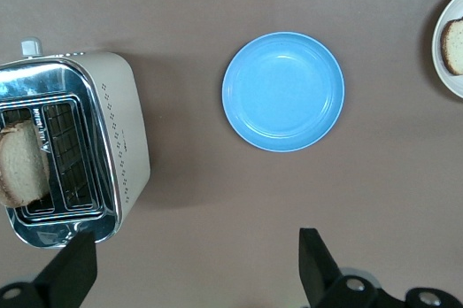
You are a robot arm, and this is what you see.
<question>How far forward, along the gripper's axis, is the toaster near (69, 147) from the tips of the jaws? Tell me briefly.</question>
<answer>Still 29 cm.</answer>
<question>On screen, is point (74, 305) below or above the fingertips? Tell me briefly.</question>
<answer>Point (74, 305) appears below the fingertips in the picture.</answer>
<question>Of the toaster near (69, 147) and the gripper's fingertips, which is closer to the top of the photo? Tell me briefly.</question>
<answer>The toaster near (69, 147) is closer to the top edge than the gripper's fingertips.</answer>
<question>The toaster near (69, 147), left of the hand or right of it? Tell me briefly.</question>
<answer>My answer: left.</answer>
